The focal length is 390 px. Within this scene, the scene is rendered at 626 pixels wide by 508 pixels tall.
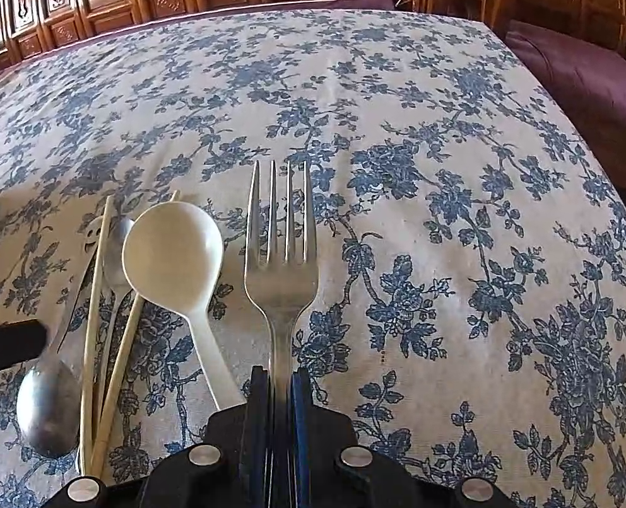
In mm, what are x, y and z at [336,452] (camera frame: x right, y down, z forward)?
(6, 45, 79)

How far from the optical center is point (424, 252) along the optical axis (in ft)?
0.684

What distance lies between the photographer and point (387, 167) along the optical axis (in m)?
0.260

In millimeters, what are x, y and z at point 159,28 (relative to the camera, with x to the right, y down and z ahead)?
(-267, -421, 584)

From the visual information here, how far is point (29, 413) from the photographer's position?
14.2 centimetres

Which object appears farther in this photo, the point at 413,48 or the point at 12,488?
the point at 413,48

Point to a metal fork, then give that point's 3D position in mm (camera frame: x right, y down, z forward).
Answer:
(279, 263), at (-12, 4, 146)

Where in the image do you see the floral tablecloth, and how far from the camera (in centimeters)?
[471, 238], 21.4 centimeters

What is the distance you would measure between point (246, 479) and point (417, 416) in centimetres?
10.0

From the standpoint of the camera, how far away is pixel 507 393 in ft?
0.502

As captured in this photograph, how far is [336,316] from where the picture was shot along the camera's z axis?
0.606 ft

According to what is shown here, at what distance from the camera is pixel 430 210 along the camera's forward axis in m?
0.230

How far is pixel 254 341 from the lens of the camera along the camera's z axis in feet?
0.584

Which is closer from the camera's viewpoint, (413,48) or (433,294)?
(433,294)

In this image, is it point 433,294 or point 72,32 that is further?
point 72,32

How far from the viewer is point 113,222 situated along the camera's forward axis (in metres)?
0.239

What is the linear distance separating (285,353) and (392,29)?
510mm

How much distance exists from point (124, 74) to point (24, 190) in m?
0.243

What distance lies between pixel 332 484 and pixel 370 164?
22.3 centimetres
